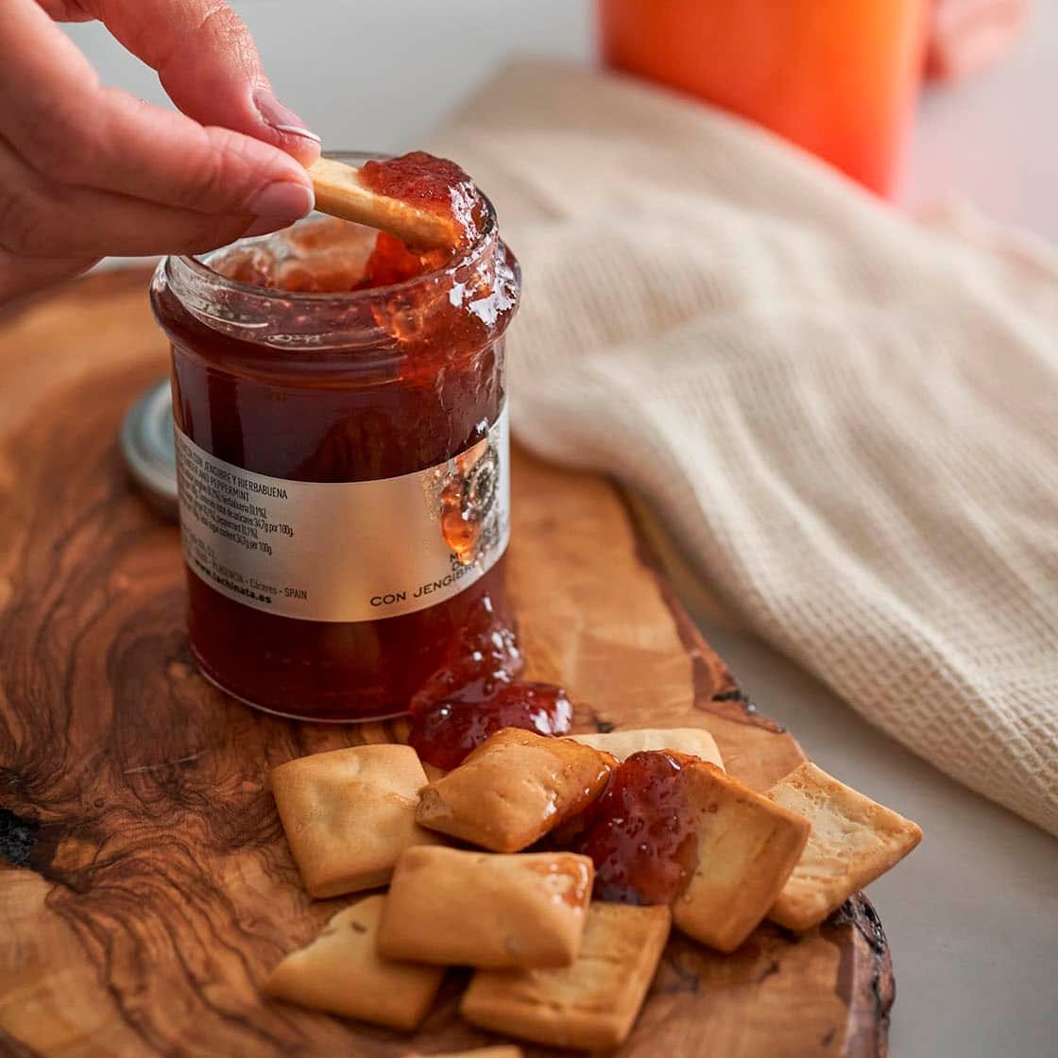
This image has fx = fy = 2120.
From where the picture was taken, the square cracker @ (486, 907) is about 37cm away.
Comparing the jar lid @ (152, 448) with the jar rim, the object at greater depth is the jar lid.
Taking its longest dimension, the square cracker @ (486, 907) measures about 4cm.
